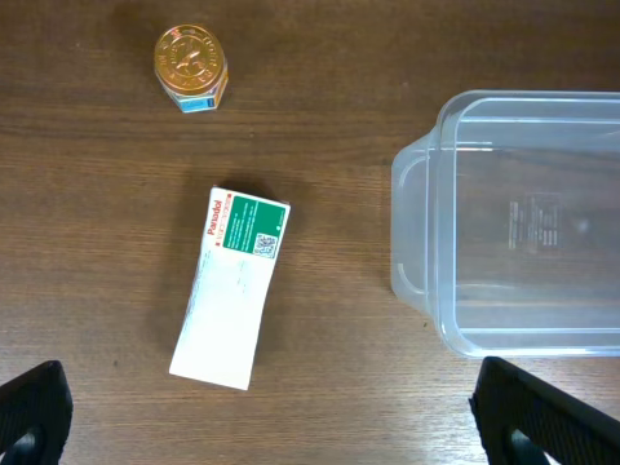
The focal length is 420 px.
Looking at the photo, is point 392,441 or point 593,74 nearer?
point 392,441

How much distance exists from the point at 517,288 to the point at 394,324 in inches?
3.83

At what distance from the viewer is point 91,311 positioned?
27.4 centimetres

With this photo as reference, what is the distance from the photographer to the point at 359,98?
0.30 meters

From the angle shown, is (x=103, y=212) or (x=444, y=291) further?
(x=103, y=212)

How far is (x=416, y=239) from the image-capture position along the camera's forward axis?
0.975 feet

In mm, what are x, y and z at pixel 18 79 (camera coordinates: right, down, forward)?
(-197, -104, 267)

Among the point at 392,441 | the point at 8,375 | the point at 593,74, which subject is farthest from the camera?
the point at 593,74

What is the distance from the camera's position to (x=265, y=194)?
0.962ft

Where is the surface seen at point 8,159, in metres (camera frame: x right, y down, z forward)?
(-0.203, -0.049, 0.265)

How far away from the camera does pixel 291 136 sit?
29.6 cm

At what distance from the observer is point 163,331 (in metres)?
0.28

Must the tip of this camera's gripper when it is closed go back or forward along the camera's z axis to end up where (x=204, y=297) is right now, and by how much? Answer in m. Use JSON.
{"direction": "forward", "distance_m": 0.169}

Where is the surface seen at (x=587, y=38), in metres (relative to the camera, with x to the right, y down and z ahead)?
(0.209, -0.147, 0.332)

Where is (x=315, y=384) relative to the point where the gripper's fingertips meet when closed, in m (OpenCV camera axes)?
(0.012, 0.074, 0.204)

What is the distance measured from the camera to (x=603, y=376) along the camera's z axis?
0.34 meters

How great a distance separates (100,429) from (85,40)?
0.27 meters

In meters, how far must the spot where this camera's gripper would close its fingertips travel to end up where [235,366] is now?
0.19

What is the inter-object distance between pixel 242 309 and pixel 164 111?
145 mm

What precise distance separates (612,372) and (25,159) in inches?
17.98

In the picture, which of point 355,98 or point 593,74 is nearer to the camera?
point 355,98

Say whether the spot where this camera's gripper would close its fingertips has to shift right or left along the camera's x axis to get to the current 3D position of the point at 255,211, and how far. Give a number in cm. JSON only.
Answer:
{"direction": "left", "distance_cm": 2.6}

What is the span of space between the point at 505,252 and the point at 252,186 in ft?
0.63

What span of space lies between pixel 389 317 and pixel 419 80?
173mm

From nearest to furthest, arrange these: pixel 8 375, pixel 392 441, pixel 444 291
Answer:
pixel 444 291 → pixel 8 375 → pixel 392 441

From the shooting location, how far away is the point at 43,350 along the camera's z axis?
269 millimetres

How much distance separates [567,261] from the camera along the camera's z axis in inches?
12.97
